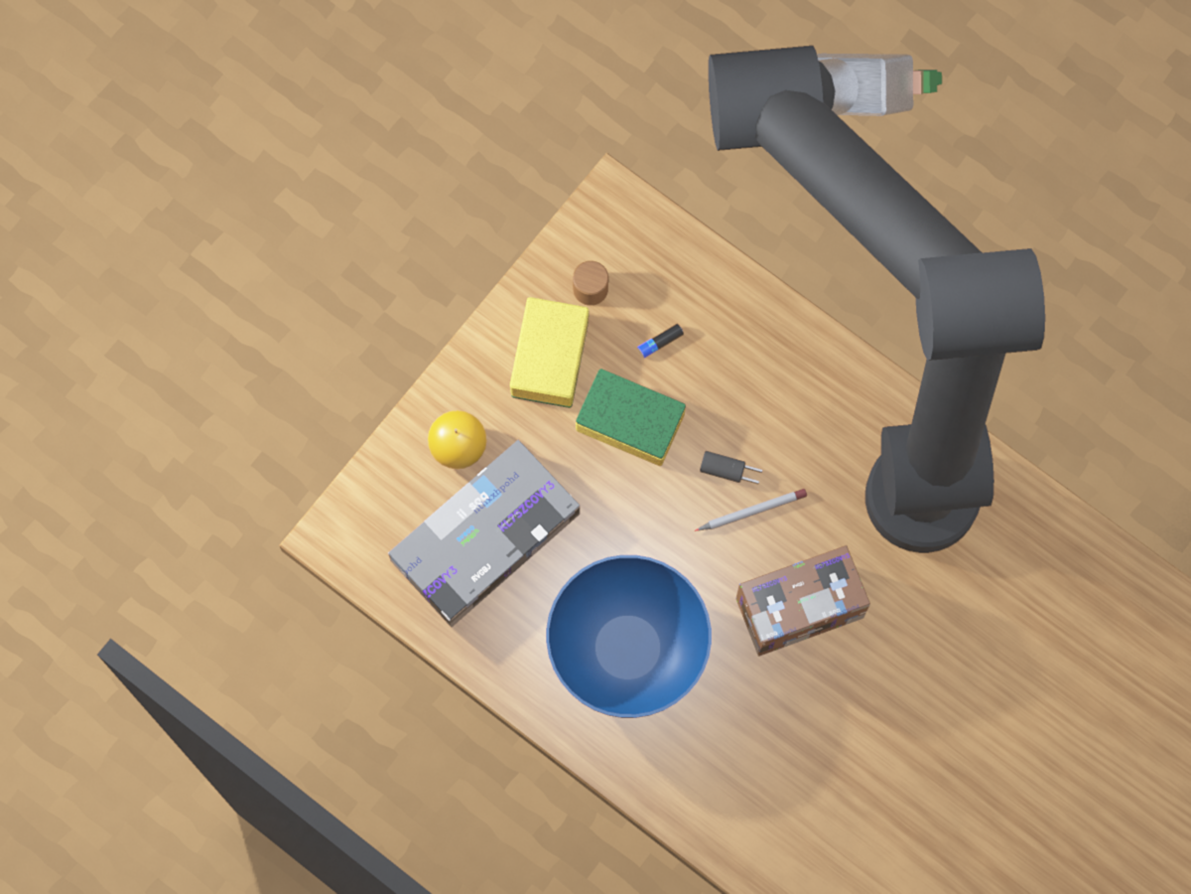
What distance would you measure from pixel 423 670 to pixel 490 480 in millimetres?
872

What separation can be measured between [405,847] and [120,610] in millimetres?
501

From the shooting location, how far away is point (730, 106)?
98.99 inches

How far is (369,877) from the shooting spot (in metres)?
2.567

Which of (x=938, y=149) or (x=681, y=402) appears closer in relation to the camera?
(x=681, y=402)

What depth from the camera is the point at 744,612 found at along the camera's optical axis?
108.83 inches

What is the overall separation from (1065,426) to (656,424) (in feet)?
3.509

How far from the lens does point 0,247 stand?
3.771m

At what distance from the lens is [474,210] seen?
3.790 meters

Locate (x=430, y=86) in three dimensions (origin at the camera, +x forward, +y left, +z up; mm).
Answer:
(3839, 234, 509)

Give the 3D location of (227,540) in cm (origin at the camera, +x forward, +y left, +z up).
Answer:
(366.0, 49.6, -12.7)

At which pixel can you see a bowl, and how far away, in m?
(628,636), 2.783 m

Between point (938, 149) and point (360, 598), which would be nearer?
point (360, 598)

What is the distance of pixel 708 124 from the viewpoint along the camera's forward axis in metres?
3.826

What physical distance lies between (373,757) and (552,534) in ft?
2.897

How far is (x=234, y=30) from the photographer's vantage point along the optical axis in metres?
3.861

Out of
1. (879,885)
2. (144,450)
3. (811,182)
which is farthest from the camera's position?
(144,450)

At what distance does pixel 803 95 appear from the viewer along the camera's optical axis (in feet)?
8.239

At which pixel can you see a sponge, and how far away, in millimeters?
(549,353), 2826 millimeters
